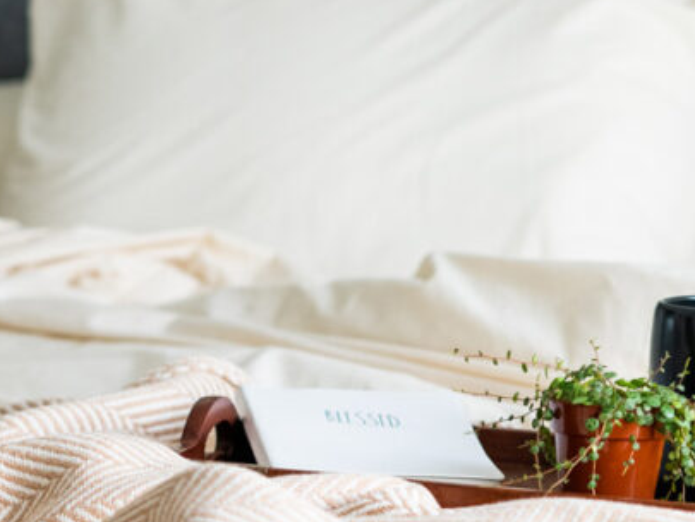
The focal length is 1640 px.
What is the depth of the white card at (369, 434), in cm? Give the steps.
Edges: (244, 429), (479, 438)
Actual size ≈ 14.7 cm
Apparent size = √((479 - 244)² + (438 - 429)²) = 235 px
Depth = focal length × actual size / apparent size = 1640 × 14.7 / 235 = 102.6 cm
